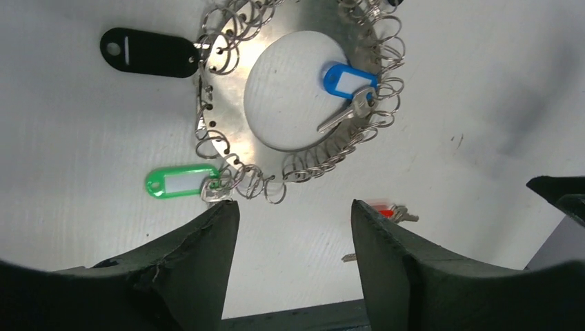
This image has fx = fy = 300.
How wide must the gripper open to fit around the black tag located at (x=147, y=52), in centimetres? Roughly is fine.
roughly 2 cm

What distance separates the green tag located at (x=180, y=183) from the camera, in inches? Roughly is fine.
roughly 8 in

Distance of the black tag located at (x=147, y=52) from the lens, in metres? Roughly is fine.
roughly 0.15 m

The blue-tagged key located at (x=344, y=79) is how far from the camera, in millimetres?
roughly 210 mm

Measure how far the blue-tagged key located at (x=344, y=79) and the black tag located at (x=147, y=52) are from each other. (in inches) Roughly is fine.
roughly 5 in

